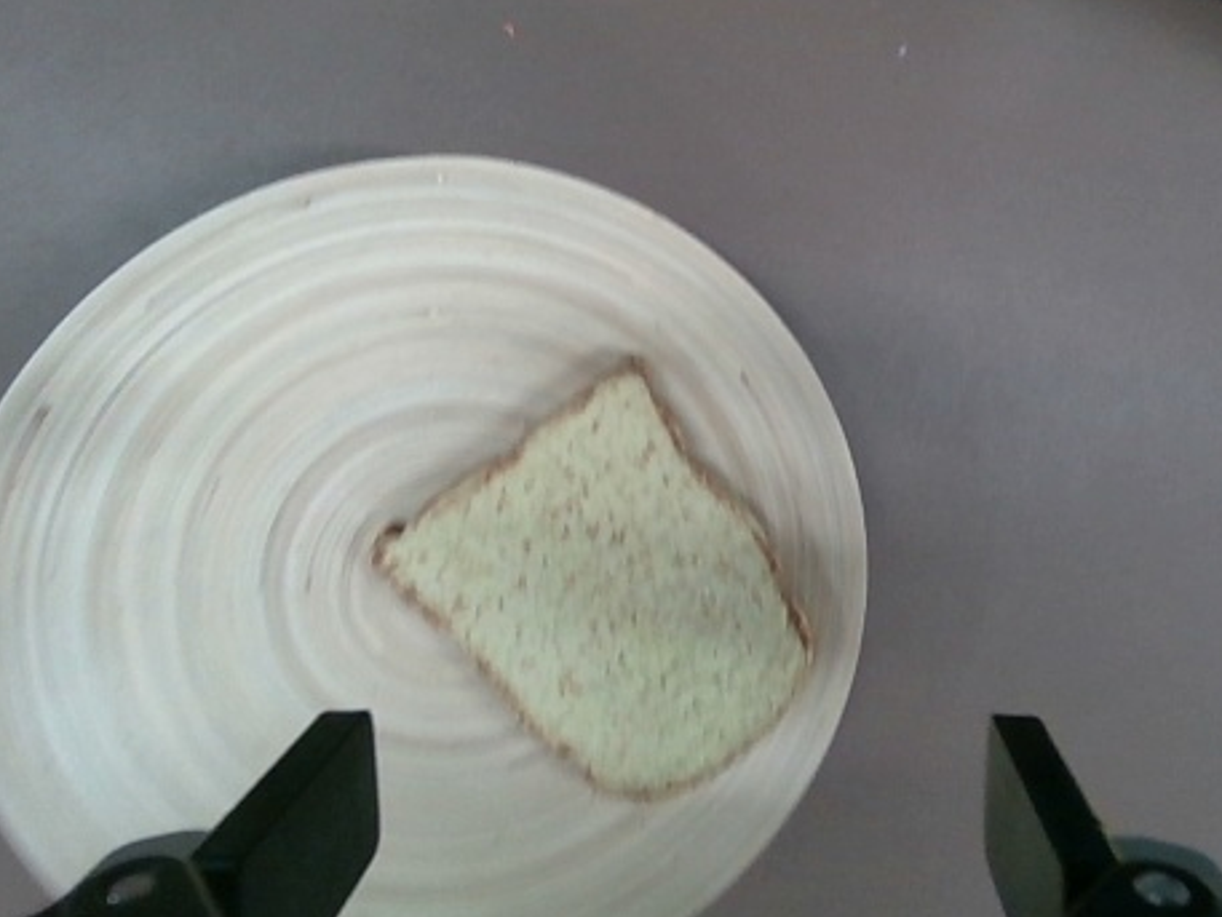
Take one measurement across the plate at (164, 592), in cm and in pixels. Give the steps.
Actual span ~ 30.3 cm
Opposite edges: (11, 388), (814, 772)
Span in pixels = sqrt((814 - 11)**2 + (772 - 388)**2) = 890 px
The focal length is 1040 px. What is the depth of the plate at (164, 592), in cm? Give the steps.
Depth = focal length * actual span / span in pixels = 1040 * 30.3 / 890 = 35.4 cm
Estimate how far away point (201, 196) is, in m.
0.356
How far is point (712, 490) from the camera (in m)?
0.374
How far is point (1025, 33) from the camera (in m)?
0.430
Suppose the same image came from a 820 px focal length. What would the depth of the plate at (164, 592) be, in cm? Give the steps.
Depth = focal length * actual span / span in pixels = 820 * 30.3 / 890 = 27.9 cm
